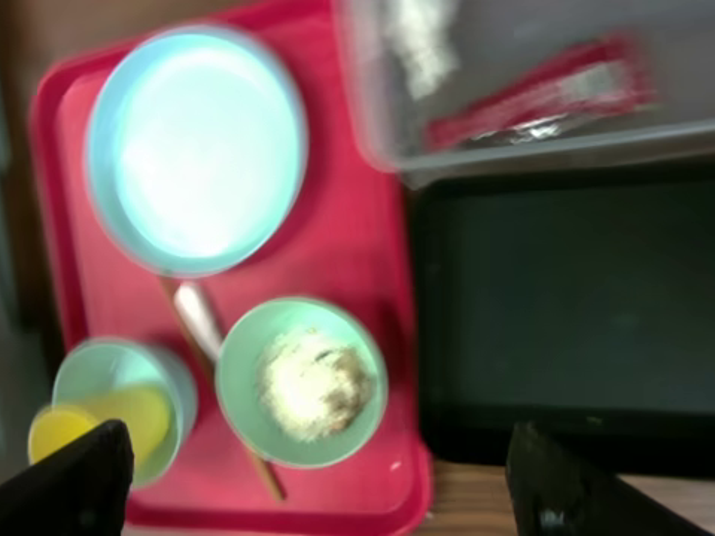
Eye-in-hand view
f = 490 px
Measured only along the gripper's pointing direction, how far away from the fingertips is the red tray at (334, 259)? Tell me briefly. The red tray at (334, 259) is 26.0 cm ahead.
How far does the arm still need to advance before the fingertips are even with the red sachet wrapper at (589, 84)? Tell me briefly. Around 25.0 cm forward.
Whether the red sachet wrapper at (589, 84) is to the gripper's right. Yes or no? yes
Which side of the fingers is the red tray at (334, 259) on, and how far over? Tell me briefly. Estimate: 1.0 cm to the right.
